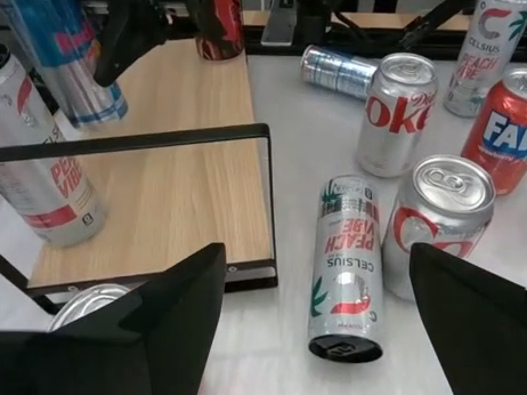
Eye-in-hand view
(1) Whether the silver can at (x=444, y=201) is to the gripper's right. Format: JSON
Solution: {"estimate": true}
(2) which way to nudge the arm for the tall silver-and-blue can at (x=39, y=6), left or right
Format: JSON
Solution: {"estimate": "left"}
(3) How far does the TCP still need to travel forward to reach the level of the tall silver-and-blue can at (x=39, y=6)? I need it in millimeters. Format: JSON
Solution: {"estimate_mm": 178}
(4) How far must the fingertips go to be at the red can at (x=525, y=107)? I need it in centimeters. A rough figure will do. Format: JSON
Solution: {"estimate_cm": 30}
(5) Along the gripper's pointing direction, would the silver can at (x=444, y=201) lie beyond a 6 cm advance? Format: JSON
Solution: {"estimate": true}
